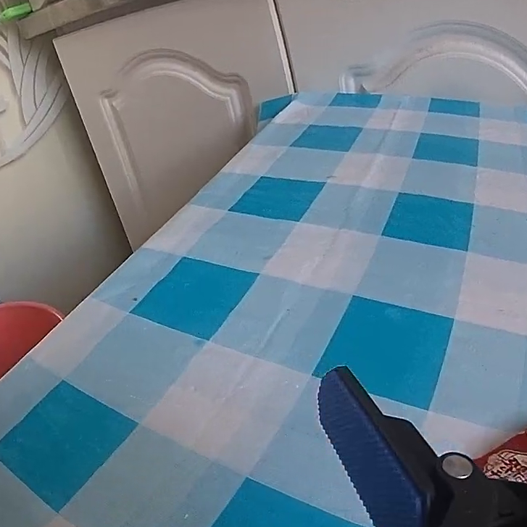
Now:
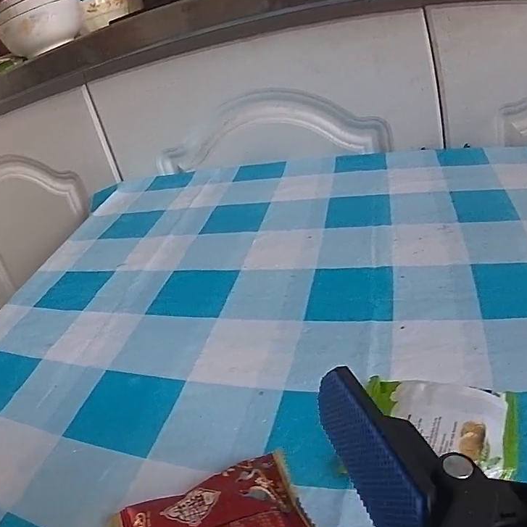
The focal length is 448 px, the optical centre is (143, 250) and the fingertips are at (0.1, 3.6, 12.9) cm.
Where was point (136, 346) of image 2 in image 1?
[382, 271]
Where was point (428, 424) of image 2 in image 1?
out of view
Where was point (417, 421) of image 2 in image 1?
out of view
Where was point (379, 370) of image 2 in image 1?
out of view
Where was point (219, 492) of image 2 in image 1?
out of view
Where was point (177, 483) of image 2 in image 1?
[473, 443]
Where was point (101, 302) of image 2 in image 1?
[320, 215]
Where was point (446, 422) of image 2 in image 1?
out of view
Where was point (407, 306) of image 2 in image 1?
out of view
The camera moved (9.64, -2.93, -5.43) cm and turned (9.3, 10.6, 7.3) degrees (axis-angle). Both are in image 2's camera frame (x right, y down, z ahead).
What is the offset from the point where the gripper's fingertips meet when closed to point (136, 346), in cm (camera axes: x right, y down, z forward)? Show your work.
In image 1: (382, 271)
Lens distortion: too large to triangulate
Depth: about 29.3 cm
Right of the camera = (x - centre x) * depth / focal length = (136 - 143) * 29.3 / 448 = -0.5 cm
Down from the camera = (y - centre y) * depth / focal length = (346 - 250) * 29.3 / 448 = 6.3 cm
Offset = (right, down, depth) - fingertips = (-0.5, 6.3, 29.3) - (0.1, 3.6, 12.9) = (-0.6, 2.7, 16.4) cm
Between the fingers? no
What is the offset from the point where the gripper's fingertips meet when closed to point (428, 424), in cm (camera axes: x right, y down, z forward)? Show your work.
In image 1: out of view, so can't triangulate
Depth: about 14.5 cm
Right of the camera: about 11.6 cm
Down from the camera: about 7.1 cm
Offset = (right, down, depth) - fingertips = (11.6, 7.1, 14.5) - (0.1, 3.6, 12.9) = (11.5, 3.5, 1.6) cm
Between the fingers? no
